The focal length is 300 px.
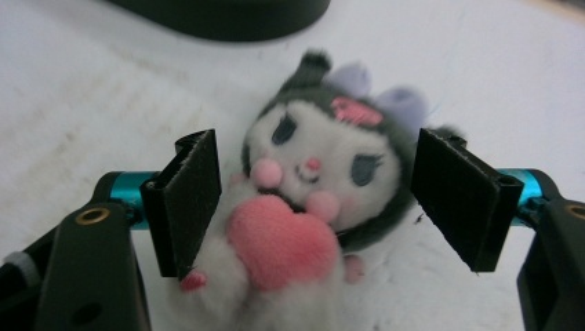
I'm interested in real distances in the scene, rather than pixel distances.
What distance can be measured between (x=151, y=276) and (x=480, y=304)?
0.136 m

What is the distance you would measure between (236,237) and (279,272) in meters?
0.015

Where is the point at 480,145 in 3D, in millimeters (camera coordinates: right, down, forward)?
(110, -11, 174)

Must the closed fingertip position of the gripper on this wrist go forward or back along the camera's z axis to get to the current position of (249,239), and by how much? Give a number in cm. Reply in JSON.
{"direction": "back", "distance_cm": 3.4}

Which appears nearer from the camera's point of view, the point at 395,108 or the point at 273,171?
the point at 273,171

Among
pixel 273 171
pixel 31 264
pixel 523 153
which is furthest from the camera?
pixel 523 153

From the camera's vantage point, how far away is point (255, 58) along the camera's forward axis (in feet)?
0.595

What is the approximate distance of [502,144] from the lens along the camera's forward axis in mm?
177

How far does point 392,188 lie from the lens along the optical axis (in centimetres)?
9.7

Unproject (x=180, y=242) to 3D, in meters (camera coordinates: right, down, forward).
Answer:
(-0.026, 0.018, 0.069)

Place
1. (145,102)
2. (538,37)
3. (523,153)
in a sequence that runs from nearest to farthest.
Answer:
(145,102) → (523,153) → (538,37)

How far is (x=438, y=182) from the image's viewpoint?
8.5cm

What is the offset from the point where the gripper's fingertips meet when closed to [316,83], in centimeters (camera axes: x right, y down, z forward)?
(0.1, -4.1, 1.4)

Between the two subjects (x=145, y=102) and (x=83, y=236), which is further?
(x=145, y=102)

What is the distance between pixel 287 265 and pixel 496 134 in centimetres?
16.8

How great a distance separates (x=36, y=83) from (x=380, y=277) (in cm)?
19.1

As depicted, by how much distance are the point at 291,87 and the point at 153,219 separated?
82 millimetres

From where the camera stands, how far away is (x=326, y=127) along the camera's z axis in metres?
0.098

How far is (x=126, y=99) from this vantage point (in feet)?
0.504

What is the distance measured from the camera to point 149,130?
0.147 meters

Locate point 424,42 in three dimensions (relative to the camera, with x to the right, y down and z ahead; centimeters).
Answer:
(9.5, -8.9, 21.5)

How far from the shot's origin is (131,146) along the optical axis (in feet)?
0.463

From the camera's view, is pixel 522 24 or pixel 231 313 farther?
pixel 522 24

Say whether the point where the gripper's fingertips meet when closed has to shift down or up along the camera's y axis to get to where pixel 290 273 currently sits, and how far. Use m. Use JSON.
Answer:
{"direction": "down", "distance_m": 0.021}

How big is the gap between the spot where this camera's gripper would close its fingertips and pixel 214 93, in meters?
0.086

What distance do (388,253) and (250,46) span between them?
0.468 feet

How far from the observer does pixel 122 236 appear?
6.1 centimetres
